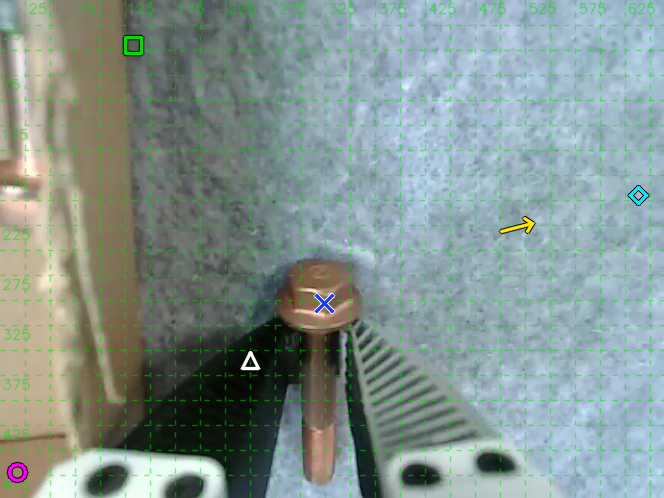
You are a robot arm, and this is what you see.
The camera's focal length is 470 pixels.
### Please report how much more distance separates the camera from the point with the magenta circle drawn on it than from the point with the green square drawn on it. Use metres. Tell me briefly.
It's 0.027 m farther away.

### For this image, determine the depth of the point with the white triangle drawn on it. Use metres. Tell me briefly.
Approximately 0.104 m.

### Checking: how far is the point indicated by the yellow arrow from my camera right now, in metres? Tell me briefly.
Roughly 0.122 m from the viewpoint.

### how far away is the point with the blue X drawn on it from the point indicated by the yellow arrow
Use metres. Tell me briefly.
approx 0.059 m

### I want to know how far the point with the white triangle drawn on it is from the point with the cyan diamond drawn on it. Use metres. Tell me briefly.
My estimate is 0.109 m.

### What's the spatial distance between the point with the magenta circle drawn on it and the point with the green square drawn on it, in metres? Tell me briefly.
Close to 0.102 m.

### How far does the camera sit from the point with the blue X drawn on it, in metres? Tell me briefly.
I'd say 0.105 m.

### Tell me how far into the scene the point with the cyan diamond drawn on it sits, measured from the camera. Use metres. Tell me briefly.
0.125 m.

